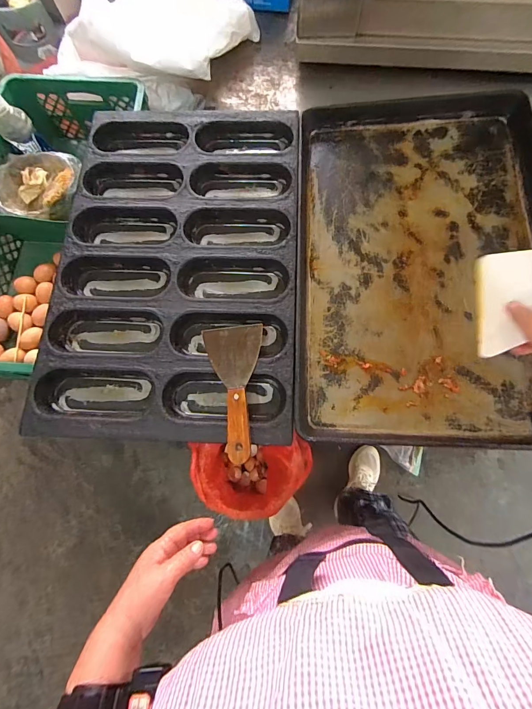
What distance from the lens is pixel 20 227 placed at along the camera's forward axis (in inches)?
32.72

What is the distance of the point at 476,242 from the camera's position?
0.560m

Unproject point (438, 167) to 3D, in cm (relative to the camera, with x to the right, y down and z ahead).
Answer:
(32.1, -35.1, 59.8)

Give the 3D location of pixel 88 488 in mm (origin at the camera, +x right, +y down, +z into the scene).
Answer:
(-586, 429, 1262)

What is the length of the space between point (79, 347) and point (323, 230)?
1.545 ft

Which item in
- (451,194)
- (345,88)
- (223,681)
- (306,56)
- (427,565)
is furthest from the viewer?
(345,88)

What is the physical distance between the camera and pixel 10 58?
3.233 ft

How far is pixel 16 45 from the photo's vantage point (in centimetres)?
95.6

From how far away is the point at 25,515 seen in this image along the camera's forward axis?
4.083ft

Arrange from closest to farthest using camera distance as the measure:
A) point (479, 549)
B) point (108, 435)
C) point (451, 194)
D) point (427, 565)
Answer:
1. point (427, 565)
2. point (108, 435)
3. point (451, 194)
4. point (479, 549)

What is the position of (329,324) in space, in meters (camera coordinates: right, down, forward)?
(0.108, -0.056, 0.579)

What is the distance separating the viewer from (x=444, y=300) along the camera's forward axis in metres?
0.556

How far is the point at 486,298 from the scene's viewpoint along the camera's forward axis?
19.18 inches

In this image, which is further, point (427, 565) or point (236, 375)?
point (236, 375)

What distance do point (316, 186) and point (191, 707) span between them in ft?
2.215

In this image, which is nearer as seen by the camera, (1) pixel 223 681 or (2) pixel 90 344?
(1) pixel 223 681

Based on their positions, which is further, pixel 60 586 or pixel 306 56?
pixel 60 586

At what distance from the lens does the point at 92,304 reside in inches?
22.70

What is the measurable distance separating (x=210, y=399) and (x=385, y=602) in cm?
36.5

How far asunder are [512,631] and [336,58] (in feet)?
3.112

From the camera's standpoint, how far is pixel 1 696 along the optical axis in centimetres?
116.6

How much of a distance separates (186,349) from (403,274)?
0.388 m

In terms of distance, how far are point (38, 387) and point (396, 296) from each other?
0.585 meters
